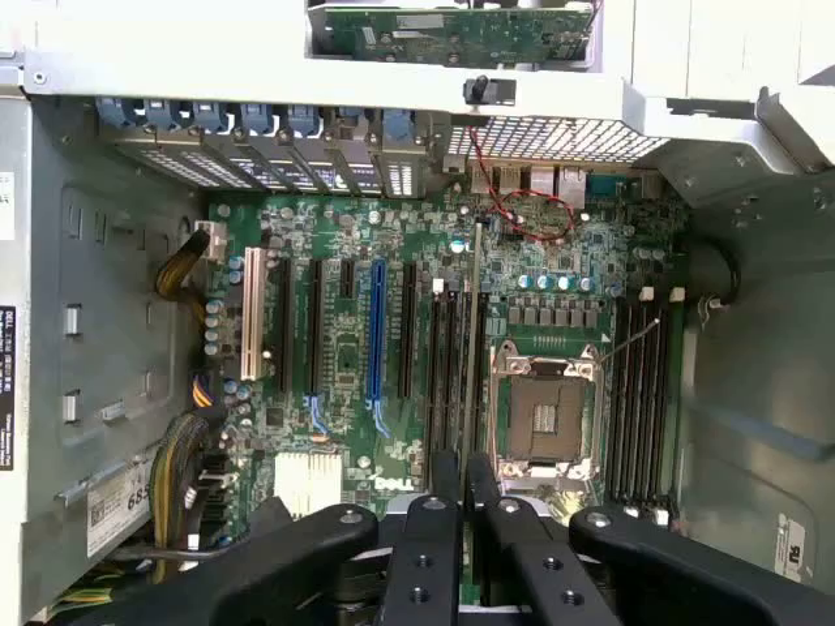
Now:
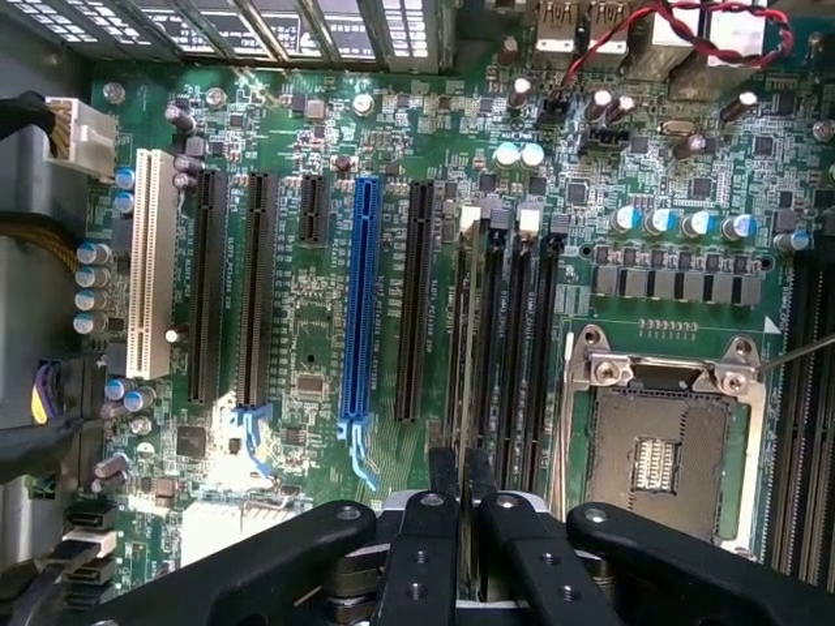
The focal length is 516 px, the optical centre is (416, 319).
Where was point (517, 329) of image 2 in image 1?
[465, 344]
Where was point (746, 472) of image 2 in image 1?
[594, 420]
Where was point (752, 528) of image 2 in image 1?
[599, 452]
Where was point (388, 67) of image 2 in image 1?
[387, 195]
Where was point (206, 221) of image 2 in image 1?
[286, 287]
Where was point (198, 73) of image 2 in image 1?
[275, 198]
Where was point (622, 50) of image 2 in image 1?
[518, 190]
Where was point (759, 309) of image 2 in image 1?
[599, 329]
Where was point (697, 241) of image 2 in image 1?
[563, 292]
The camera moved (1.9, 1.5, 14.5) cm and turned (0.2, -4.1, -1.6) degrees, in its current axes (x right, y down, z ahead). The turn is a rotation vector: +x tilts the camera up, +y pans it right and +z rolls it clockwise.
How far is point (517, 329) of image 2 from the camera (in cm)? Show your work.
Match in image 1: (465, 344)
Lens distortion: small
With the camera's turn undone = (465, 344) rotated by (-0.2, 4.1, 1.6) degrees = (502, 348)
Parallax in y = 348 − 329 = 19 px
Pixels from centre = 348 − 319 = 29 px
Depth = (focal length × move down − pixels from centre × move ahead) ÷ parallax = (516 × 1.5 − 29 × 14.5) ÷ 19 = (774 − 420.5) ÷ 19 = 353.5 ÷ 19 = 18.6 cm
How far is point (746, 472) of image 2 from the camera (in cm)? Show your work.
Match in image 1: (594, 420)
Lens distortion: small
With the camera's turn undone = (594, 420) rotated by (-0.2, 4.1, 1.6) degrees = (634, 430)
Parallax in x = 634 − 746 = -112 px
Pixels from centre = 634 − 416 = 218 px
Depth = (focal length × move right − pixels from centre × move ahead) ÷ parallax = (516 × 1.9 − 218 × 14.5) ÷ (-112) = (980.4 − 3161) ÷ (-112) = -2180.6 ÷ (-112) = 19.5 cm
